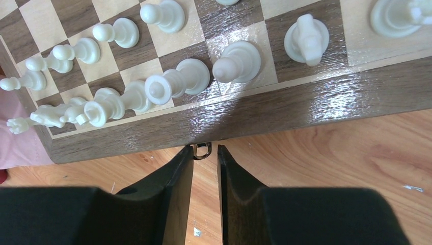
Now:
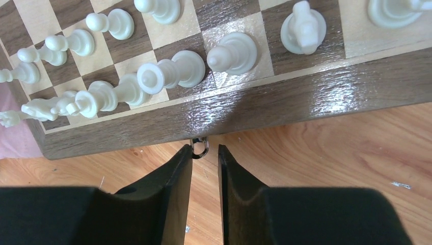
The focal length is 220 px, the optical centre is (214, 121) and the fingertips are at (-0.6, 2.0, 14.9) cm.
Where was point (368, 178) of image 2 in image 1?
[379, 182]
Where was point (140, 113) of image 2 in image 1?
[145, 118]
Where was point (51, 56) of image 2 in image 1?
[57, 64]
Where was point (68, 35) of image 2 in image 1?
[74, 44]
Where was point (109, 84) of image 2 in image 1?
[116, 92]
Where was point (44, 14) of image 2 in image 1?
[49, 22]
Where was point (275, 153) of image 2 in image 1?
[285, 158]
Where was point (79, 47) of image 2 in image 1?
[85, 56]
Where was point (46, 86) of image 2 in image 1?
[53, 92]
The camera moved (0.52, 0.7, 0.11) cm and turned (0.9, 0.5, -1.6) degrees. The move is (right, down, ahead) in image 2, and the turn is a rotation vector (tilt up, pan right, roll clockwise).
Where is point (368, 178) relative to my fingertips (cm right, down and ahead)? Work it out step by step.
Same point in image 1: (379, 182)
Lens distortion: small
Without the rotation = (379, 182) rotated by (-0.9, -0.5, 1.6) degrees = (375, 190)
Shift in y = 190 − 178 = 12 px
Pixels from centre = 190 − 121 = 69 px
Depth = (focal length × move down − pixels from centre × move ahead) ÷ shift = (220 × 0.7 − 69 × 0.11) ÷ 12 = (154 − 7.59) ÷ 12 = 146.41 ÷ 12 = 12.2 cm
Right of the camera ≈ 8.7 cm
Down from the camera ≈ 3.2 cm
From the fingertips = (right, down, depth) − fingertips = (8.7, 3.2, 12.2) − (-0.6, 2.0, 14.9) = (9.3, 1.2, -2.7) cm
If I closed now, would that point be between the fingertips? no
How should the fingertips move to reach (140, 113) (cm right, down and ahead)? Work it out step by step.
Same point in image 1: (145, 118)
Lens distortion: small
Without the rotation = (145, 118) rotated by (-0.9, -0.5, 1.6) degrees = (143, 119)
Shift in y = 119 − 113 = 6 px, too small to triangulate
Depth ≈ 14.0 cm
Right of the camera = (x − centre x) × depth ÷ focal length = (140 − 214) × 14.0 ÷ 220 = -4.7 cm
Down from the camera = (y − centre y) × depth ÷ focal length = (113 − 121) × 14.0 ÷ 220 = -0.5 cm
From the fingertips = (right, down, depth) − fingertips = (-4.7, -0.5, 14.0) − (-0.6, 2.0, 14.9) = (-4.1, -2.5, -0.9) cm
If I closed now, would that point be between the fingertips? no
